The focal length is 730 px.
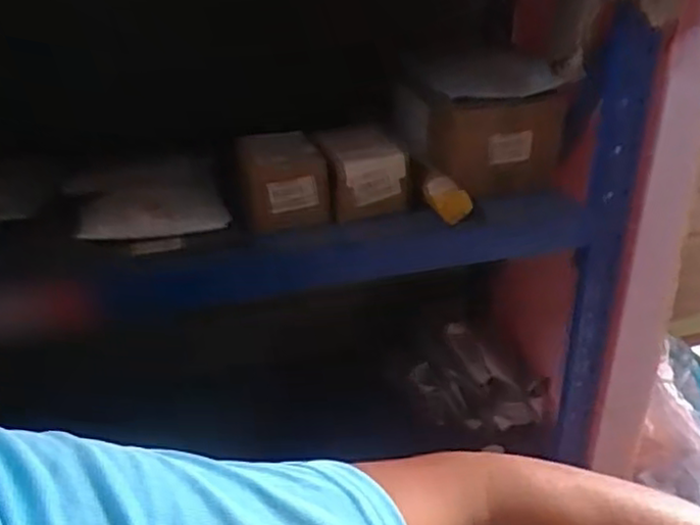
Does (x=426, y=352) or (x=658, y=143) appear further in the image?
(x=426, y=352)

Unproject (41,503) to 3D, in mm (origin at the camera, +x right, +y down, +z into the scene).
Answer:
(-97, 75, 228)

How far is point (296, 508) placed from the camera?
0.954 ft

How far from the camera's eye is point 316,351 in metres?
1.314

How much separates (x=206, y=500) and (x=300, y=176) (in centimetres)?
60.7

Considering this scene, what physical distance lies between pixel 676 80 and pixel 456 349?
587 mm

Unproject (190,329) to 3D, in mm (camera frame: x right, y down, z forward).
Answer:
(-297, 124, 1359)

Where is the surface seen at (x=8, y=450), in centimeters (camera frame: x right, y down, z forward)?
(-11.0, 6.1, 23.5)

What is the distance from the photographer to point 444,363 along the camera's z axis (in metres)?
1.245

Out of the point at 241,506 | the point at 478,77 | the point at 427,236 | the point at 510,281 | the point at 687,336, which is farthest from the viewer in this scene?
the point at 687,336

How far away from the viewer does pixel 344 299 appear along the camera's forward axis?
128.4 centimetres

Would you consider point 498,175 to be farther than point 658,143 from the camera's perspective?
Yes

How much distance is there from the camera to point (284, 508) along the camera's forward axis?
0.946 ft

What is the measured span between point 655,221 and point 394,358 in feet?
1.758

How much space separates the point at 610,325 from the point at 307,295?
0.527m

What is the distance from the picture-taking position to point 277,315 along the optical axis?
131.3cm

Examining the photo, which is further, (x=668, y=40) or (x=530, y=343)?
(x=530, y=343)

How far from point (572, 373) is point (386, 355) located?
0.355 m

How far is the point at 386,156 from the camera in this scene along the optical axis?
34.21 inches

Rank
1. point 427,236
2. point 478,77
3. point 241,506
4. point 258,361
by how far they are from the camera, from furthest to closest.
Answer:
point 258,361
point 478,77
point 427,236
point 241,506

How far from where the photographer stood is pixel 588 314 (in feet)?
3.242

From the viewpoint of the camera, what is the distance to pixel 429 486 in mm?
355

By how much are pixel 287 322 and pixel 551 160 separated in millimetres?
583
